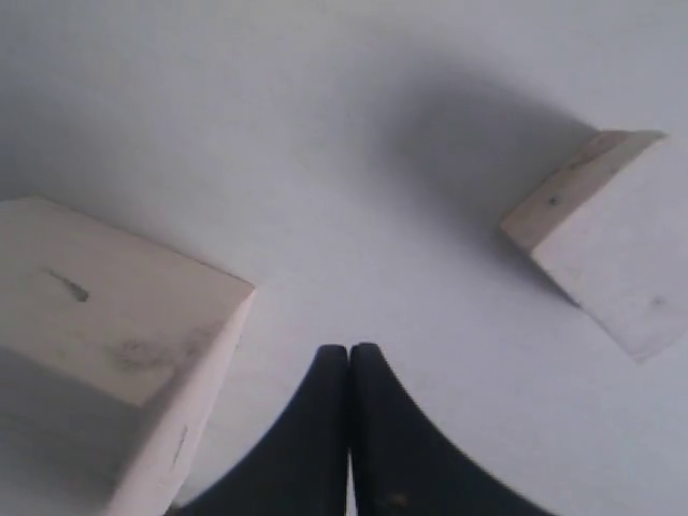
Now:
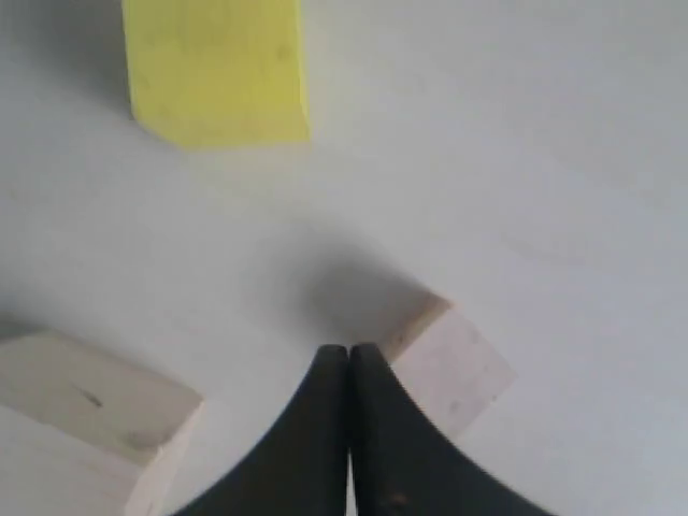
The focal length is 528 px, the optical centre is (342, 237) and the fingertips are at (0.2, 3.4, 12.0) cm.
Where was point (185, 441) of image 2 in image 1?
[232, 341]
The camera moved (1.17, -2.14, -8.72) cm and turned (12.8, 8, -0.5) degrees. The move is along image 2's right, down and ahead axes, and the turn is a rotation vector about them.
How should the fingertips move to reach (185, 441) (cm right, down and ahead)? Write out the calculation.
In image 1: (232, 341)
Lens distortion: small
Without the rotation = (232, 341) rotated by (-12.8, -8, 0.5) degrees = (139, 478)
Shift in x = 139 - 185 = -46 px
Pixels from centre = 139 - 342 = -203 px
Depth = (focal length * move right - pixels from centre * move ahead) / shift = (528 * 1.17 - (-203) * (-8.72)) / (-46) = (617.76 - 1770.16) / (-46) = -1152.4 / (-46) = 25.1 cm
Right of the camera = (x - centre x) * depth / focal length = (185 - 342) * 25.1 / 528 = -7.5 cm
Down from the camera = (y - centre y) * depth / focal length = (441 - 237) * 25.1 / 528 = 9.7 cm
From the fingertips = (right, down, depth) - fingertips = (-7.5, 9.7, 25.1) - (0.2, 3.4, 12.0) = (-7.7, 6.3, 13.1) cm
Between the fingers? no
